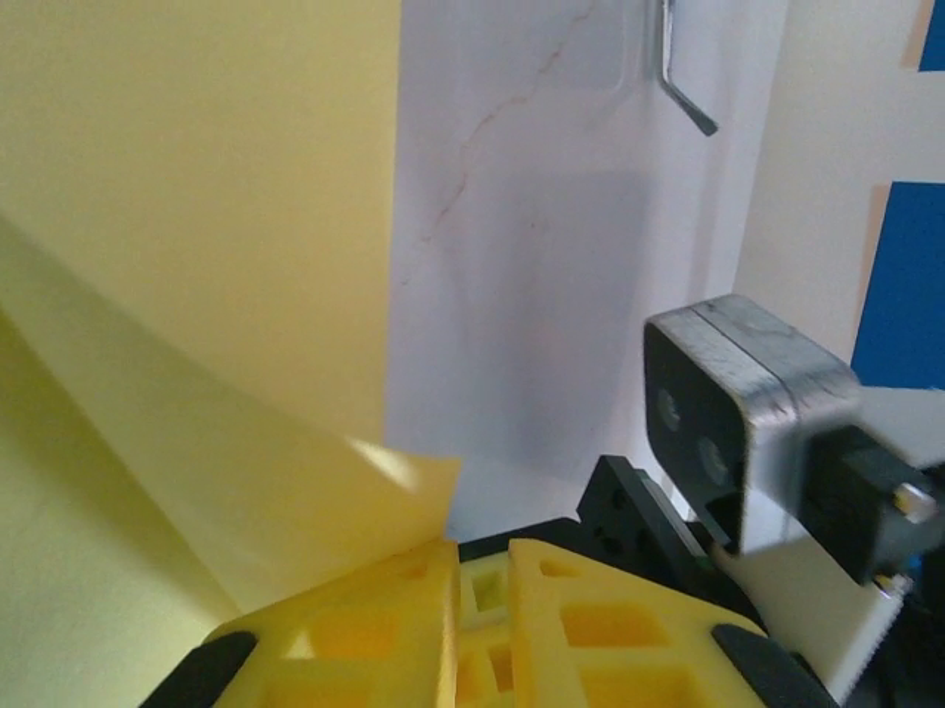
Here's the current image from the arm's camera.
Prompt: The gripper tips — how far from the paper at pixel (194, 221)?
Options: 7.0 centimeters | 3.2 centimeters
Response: 7.0 centimeters

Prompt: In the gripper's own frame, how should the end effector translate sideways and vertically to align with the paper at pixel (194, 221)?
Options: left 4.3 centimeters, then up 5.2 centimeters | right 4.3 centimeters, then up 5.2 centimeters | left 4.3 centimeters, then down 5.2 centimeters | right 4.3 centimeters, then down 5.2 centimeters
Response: left 4.3 centimeters, then up 5.2 centimeters

